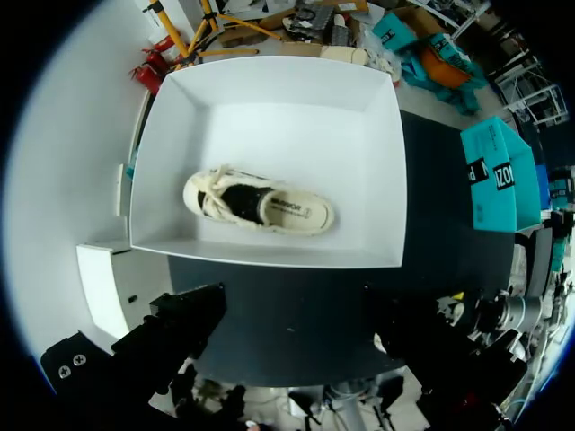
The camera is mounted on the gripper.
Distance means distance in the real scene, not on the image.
the point at column 146, row 165 ↔ the point at column 233, row 126 distance: 191 mm.
the point at column 233, row 126 depth from viewpoint: 339 mm.
the point at column 375, row 171 range from camera: 294 mm.
estimated 3D distance, the point at column 174, row 224 to the point at column 439, row 148: 633 mm.
the point at column 240, row 320 z-depth: 345 mm.
true distance the point at column 240, row 320 to the point at column 375, row 171: 385 mm.
